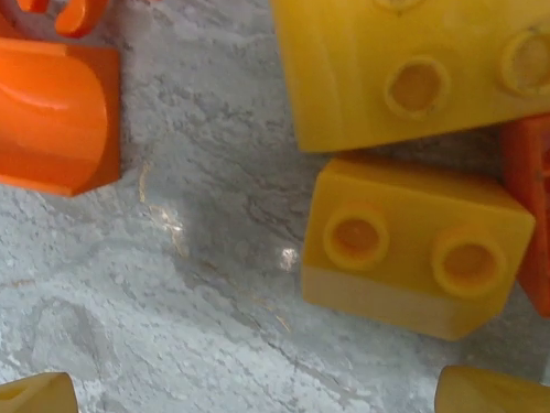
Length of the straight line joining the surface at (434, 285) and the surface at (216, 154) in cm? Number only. 6
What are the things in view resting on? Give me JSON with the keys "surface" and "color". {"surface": "smooth stone-look surface", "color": "grey"}
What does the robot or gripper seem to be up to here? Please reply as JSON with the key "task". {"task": "probably picking up or sorting toy building blocks"}
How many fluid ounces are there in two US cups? Two US cups hold 16 US fluid ounces.
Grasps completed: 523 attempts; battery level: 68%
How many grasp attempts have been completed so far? 523 attempts
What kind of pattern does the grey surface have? Mottled, stone-like veining
